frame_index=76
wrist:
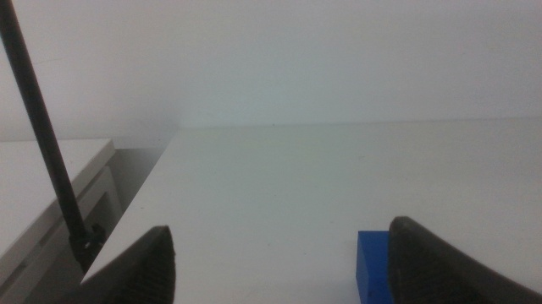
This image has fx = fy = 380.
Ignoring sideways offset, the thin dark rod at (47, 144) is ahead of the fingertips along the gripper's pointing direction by 30.6 centimeters.
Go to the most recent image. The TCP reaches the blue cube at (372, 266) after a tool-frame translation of 6.7 centimeters to the right, 10.5 centimeters down and 12.2 centimeters forward.
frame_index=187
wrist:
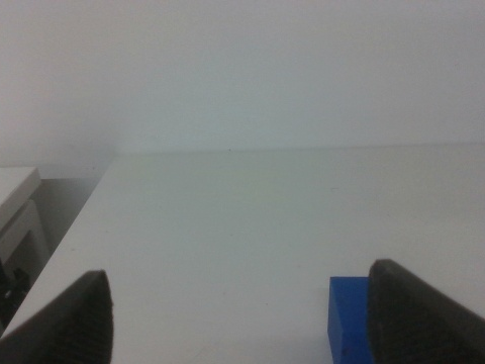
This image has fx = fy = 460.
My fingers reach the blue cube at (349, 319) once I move 6.8 centimeters to the right, 10.5 centimeters down and 12.2 centimeters forward.
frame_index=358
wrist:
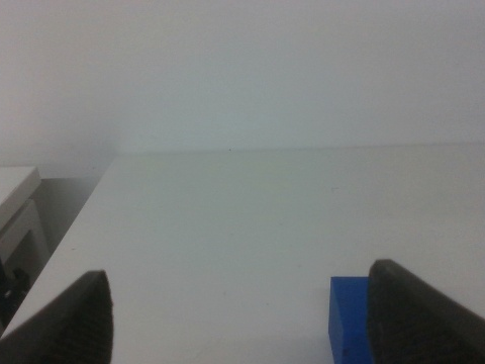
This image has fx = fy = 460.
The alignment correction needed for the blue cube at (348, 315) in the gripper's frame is 6.7 centimeters to the right and 10.3 centimeters down.
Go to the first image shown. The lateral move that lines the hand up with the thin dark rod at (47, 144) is 25.3 centimeters to the left.
